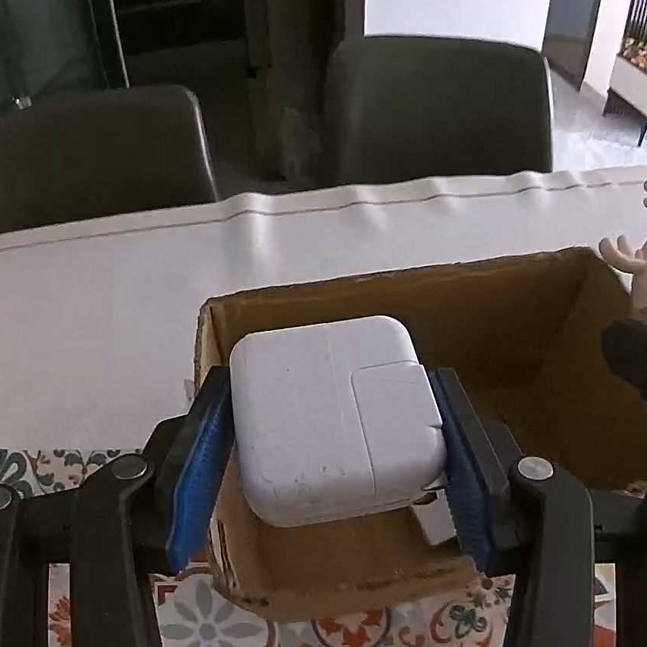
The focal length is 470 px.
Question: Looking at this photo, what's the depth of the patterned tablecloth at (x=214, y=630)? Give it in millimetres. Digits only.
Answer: 229

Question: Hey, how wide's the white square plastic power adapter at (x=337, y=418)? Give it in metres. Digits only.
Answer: 0.044

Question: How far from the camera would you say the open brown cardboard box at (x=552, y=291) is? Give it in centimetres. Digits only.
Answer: 27.8

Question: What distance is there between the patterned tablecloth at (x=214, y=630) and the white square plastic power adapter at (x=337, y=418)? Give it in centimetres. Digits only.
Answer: 25.5

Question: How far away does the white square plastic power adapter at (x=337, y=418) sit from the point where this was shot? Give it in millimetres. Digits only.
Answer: 97

